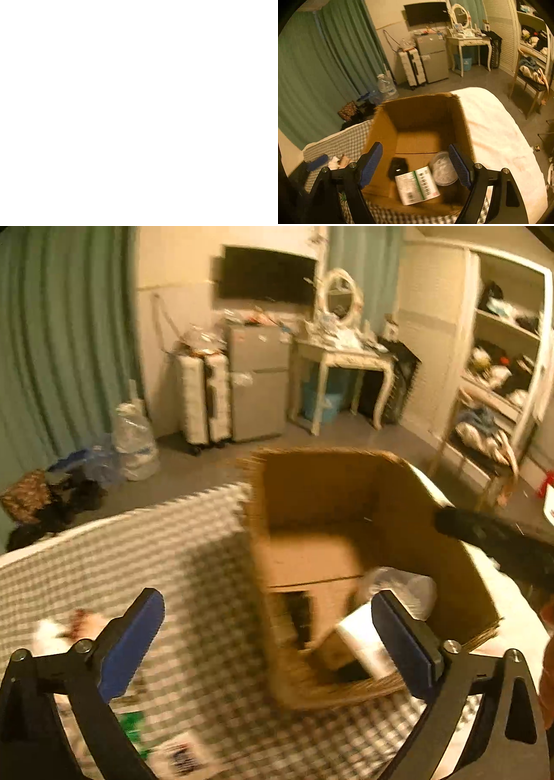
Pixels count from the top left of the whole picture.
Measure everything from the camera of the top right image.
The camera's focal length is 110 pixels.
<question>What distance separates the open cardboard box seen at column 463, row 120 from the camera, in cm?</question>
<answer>About 21.8 cm</answer>
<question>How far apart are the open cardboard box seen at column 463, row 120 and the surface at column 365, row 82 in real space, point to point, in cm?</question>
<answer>About 205.6 cm</answer>
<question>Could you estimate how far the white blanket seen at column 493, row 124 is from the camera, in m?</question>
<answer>About 0.315 m</answer>
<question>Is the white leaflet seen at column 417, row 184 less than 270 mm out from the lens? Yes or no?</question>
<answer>Yes</answer>
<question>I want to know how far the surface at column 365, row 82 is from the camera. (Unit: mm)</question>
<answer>About 1833 mm</answer>
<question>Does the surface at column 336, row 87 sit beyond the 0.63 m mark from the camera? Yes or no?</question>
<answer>Yes</answer>
